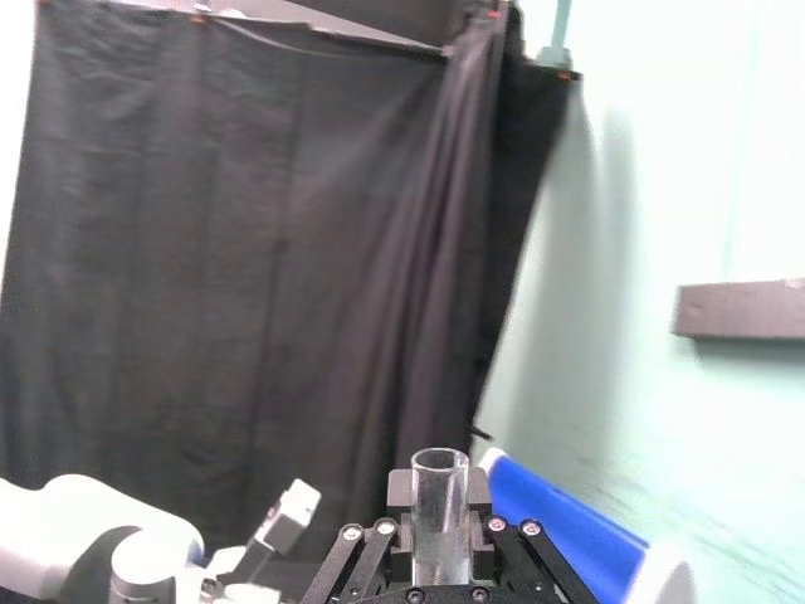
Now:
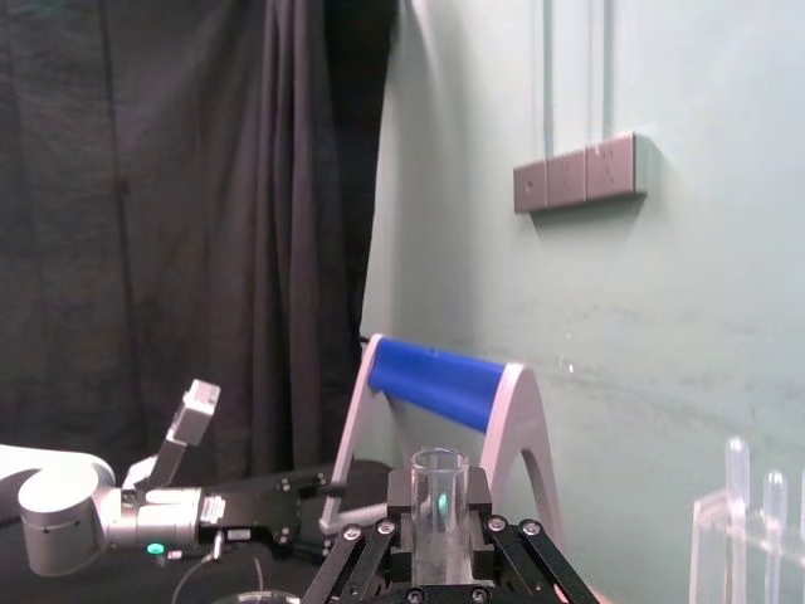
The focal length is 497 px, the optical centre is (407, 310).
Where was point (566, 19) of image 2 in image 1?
[766, 133]
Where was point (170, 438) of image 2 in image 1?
[259, 538]
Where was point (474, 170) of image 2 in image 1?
[630, 278]
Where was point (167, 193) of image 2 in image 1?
[319, 256]
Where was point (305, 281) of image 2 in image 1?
[429, 365]
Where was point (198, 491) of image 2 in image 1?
[276, 594]
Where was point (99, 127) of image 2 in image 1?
[275, 192]
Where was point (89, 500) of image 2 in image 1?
[172, 579]
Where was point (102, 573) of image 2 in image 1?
out of view
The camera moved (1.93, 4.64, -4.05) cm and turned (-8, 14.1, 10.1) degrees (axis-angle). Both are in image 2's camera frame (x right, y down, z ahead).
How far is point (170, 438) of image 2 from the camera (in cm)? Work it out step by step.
Match in image 1: (259, 538)
Lens distortion: small
Without the rotation = (259, 538) rotated by (8, -14.1, -10.1) degrees = (167, 510)
Disparity in y = 510 - 438 = 72 px
Pixels from centre = 510 - 310 = 200 px
Depth = (focal length * move down - pixels from centre * move ahead) / disparity = (497 * 4.64 - 200 * (-4.05)) / 72 = (2306.08 - (-810)) / 72 = 3116.08 / 72 = 43.3 cm
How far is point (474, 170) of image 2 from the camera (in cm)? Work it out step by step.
Match in image 1: (630, 278)
Lens distortion: small
Without the rotation = (630, 278) rotated by (8, -14.1, -10.1) degrees = (485, 186)
Disparity in y = 186 - 170 = 16 px
Pixels from centre = 186 - 310 = -124 px
Depth = (focal length * move down - pixels from centre * move ahead) / disparity = (497 * 4.64 - (-124) * (-4.05)) / 16 = (2306.08 - 502.2) / 16 = 1803.88 / 16 = 112.7 cm
